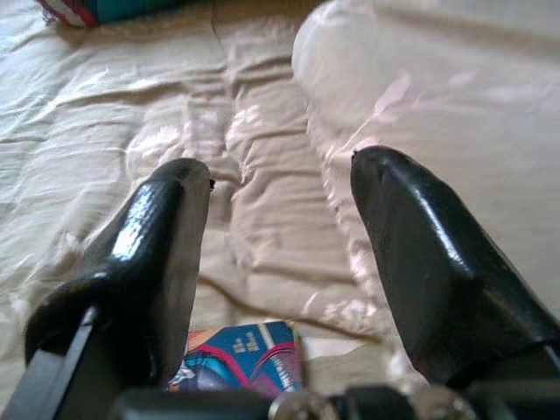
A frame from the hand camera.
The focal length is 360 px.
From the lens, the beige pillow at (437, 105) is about 29.9cm away.
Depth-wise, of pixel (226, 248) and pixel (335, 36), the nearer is pixel (226, 248).
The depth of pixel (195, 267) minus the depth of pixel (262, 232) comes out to -28.3cm.
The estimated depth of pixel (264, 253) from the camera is 34.5cm.
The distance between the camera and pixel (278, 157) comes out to 44.2cm.
